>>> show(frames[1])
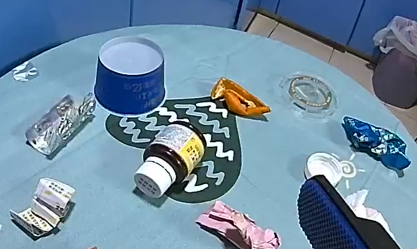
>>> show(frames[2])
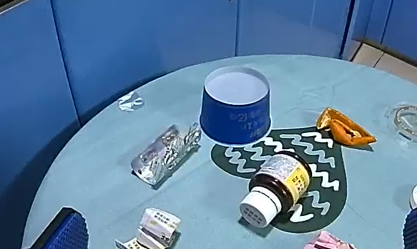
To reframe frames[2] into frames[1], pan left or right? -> right
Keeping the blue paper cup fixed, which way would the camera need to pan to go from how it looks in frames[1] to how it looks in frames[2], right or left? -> left
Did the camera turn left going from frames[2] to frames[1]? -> no
